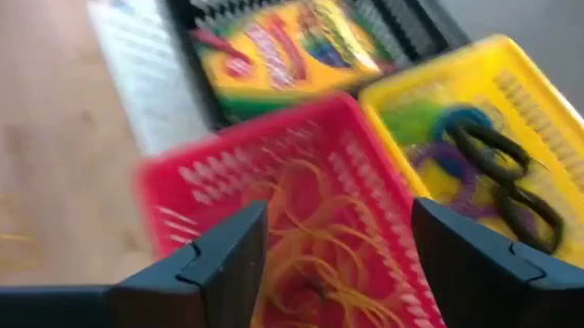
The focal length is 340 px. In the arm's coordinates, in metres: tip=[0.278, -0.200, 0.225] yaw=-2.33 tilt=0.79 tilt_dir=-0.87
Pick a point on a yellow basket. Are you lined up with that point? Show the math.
Yellow basket: at (566, 131)
Going straight down, the gripper lands at: (313, 262)
Gap right in the picture: about 0.144 m
Gap up in the picture: about 0.069 m
Picture right, in the arm's axes = (cos(yaw), sin(yaw)) = (cos(-2.33), sin(-2.33)) = (-0.688, -0.725)
Picture up, in the arm's axes = (-sin(yaw), cos(yaw)) = (0.725, -0.688)
Move = gap right * picture right + gap up * picture up = 0.144 * (-0.688, -0.725) + 0.069 * (0.725, -0.688) = (-0.049, -0.152) m
Target = tip + move = (0.278, -0.200) + (-0.049, -0.152) = (0.229, -0.352) m
Length of the move = sqrt((-0.049)^2 + (-0.152)^2) = 0.160 m
Lined up (within 0.02 m)? 0.160 >= 0.02, so no
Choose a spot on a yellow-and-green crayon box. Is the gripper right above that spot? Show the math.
Yellow-and-green crayon box: at (282, 48)
Going straight down, the gripper lands at: (313, 262)
Gap right in the picture: about -0.025 m
Gap up in the picture: about 0.122 m
Picture right, in the arm's axes = (cos(yaw), sin(yaw)) = (cos(-2.33), sin(-2.33)) = (-0.688, -0.725)
Picture up, in the arm's axes = (-sin(yaw), cos(yaw)) = (0.725, -0.688)
Move = gap right * picture right + gap up * picture up = -0.025 * (-0.688, -0.725) + 0.122 * (0.725, -0.688) = (0.106, -0.066) m
Target = tip + move = (0.278, -0.200) + (0.106, -0.066) = (0.384, -0.266) m
Length of the move = sqrt(0.106^2 + (-0.066)^2) = 0.125 m
Lined up (within 0.02 m)? 0.125 >= 0.02, so no
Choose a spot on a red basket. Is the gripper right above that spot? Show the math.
Red basket: at (194, 200)
Going straight down, the gripper lands at: (313, 262)
Gap right in the picture: about -0.069 m
Gap up in the picture: about 0.027 m
Picture right, in the arm's axes = (cos(yaw), sin(yaw)) = (cos(-2.33), sin(-2.33)) = (-0.688, -0.725)
Picture up, in the arm's axes = (-sin(yaw), cos(yaw)) = (0.725, -0.688)
Move = gap right * picture right + gap up * picture up = -0.069 * (-0.688, -0.725) + 0.027 * (0.725, -0.688) = (0.067, 0.031) m
Target = tip + move = (0.278, -0.200) + (0.067, 0.031) = (0.345, -0.169) m
Length of the move = sqrt(0.067^2 + 0.031^2) = 0.074 m
Lined up (within 0.02 m)? 0.074 >= 0.02, so no
